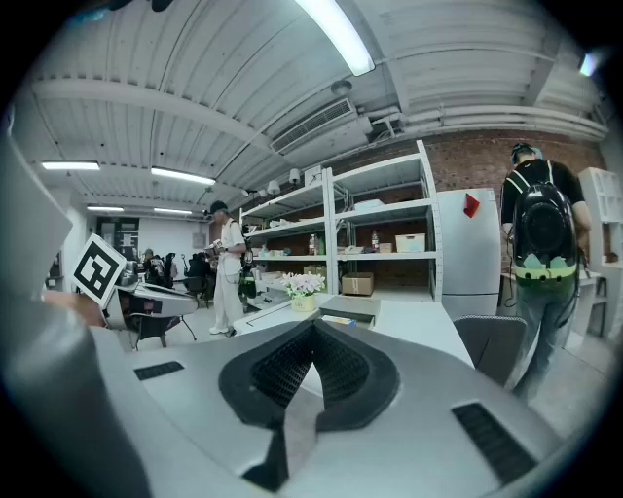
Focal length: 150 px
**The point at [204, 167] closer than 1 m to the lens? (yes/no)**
No.

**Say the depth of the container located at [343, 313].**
0.55 m.

